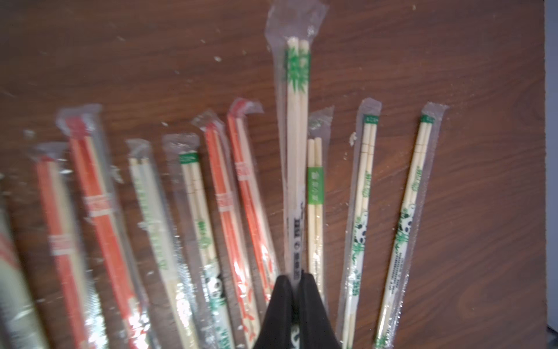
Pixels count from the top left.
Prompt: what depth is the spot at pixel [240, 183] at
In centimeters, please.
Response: The camera is 14.0 cm from the spot at pixel [240, 183].

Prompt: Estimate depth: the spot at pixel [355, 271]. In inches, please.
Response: 6.8 in or so.

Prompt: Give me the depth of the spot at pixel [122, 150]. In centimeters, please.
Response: I'd estimate 12.4 cm.

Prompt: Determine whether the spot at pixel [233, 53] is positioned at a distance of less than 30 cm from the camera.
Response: yes

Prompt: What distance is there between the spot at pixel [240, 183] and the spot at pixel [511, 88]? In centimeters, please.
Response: I get 29.2 cm.

